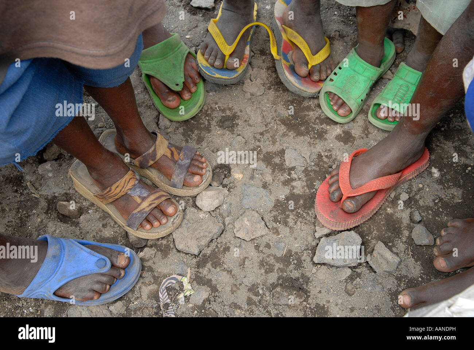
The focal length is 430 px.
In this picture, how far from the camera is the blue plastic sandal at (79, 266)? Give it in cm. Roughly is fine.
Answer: about 73 cm
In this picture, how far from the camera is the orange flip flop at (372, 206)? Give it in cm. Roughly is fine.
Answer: about 77 cm
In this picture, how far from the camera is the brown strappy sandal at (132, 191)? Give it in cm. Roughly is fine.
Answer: about 78 cm
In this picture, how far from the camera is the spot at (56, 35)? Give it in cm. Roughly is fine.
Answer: about 53 cm
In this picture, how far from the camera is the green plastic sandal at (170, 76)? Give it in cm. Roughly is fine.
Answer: about 87 cm
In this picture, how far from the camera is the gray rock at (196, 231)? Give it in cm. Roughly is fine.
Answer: about 79 cm
